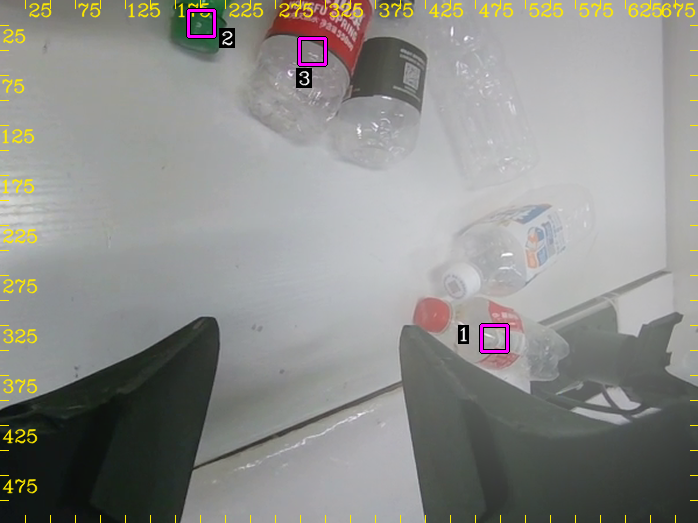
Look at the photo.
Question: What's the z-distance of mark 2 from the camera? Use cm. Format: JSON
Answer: {"result_cm": 27.1}

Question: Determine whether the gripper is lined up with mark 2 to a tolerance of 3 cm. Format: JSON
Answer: {"result": false}

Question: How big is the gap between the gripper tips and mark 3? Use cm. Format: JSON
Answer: {"result_cm": 20.0}

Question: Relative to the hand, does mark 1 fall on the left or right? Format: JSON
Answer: {"result": "right"}

